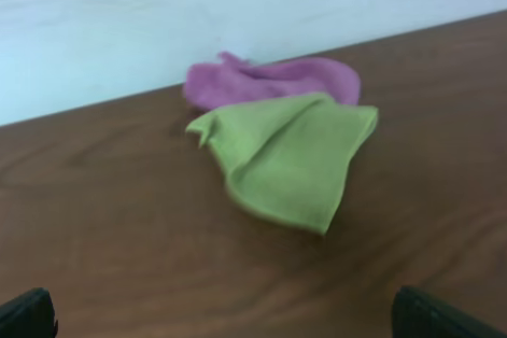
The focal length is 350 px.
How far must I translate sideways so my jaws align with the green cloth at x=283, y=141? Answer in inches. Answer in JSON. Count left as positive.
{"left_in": -2.6}
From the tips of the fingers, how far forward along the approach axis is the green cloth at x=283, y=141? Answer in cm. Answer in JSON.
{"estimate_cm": 27.6}
